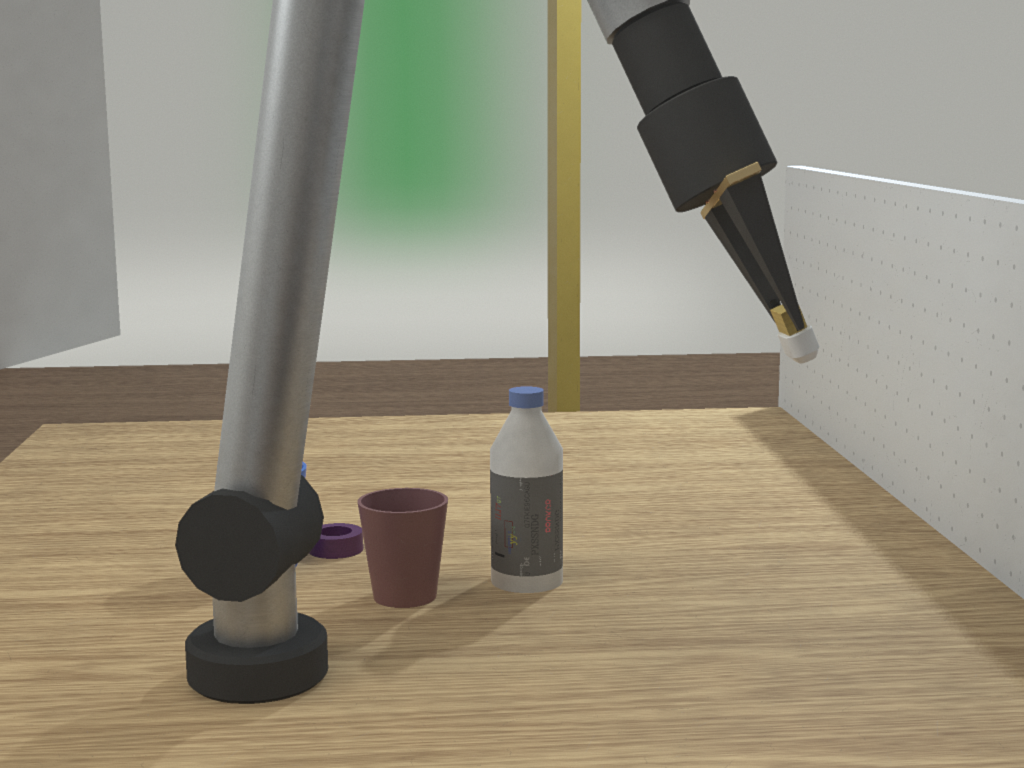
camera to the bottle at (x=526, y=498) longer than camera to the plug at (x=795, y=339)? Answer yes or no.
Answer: Yes
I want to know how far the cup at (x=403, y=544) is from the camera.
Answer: Roughly 45.6 inches
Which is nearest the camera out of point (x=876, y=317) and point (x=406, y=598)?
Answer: Point (x=406, y=598)
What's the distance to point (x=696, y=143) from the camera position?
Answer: Roughly 34.3 inches
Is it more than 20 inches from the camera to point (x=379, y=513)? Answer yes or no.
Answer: Yes
